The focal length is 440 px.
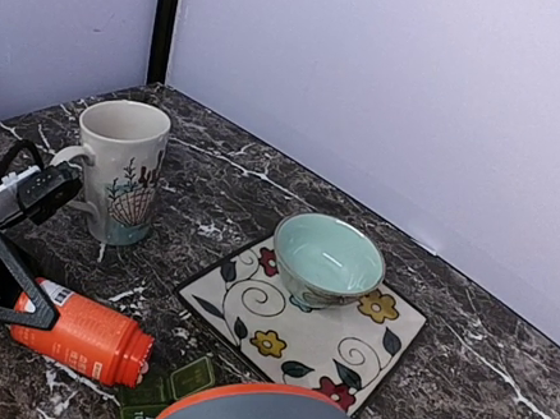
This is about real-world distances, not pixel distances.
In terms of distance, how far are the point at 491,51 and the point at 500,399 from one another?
1.412ft

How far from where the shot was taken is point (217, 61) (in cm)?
79.5

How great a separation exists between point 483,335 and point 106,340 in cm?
45.5

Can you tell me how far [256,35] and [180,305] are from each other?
506 mm

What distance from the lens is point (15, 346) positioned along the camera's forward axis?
12.73 inches

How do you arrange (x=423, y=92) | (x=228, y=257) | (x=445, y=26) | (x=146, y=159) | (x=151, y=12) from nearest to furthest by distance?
(x=146, y=159) < (x=228, y=257) < (x=445, y=26) < (x=423, y=92) < (x=151, y=12)

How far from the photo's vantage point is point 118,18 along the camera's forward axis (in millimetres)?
748

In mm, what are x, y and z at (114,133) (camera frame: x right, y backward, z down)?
(-174, -437, -83)

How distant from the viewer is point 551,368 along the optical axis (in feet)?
1.60

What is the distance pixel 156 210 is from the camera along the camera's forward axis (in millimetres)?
528

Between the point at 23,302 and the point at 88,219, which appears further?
the point at 88,219

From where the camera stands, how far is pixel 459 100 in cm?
55.9

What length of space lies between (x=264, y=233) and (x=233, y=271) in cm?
10.3

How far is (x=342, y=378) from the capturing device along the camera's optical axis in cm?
38.9

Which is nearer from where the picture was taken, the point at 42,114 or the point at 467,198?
the point at 467,198

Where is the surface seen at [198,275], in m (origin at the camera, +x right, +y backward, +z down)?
(-0.082, -0.436, 0.067)

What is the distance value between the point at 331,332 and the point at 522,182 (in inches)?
13.34

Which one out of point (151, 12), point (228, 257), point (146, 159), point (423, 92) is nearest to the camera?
point (146, 159)

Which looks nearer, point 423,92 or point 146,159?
point 146,159

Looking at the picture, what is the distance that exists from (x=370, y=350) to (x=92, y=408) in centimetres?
27.2

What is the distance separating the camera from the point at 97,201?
419 millimetres

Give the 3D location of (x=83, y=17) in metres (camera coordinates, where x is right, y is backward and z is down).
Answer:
(-0.347, -0.686, -0.354)

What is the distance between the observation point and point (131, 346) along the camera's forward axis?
0.28 meters
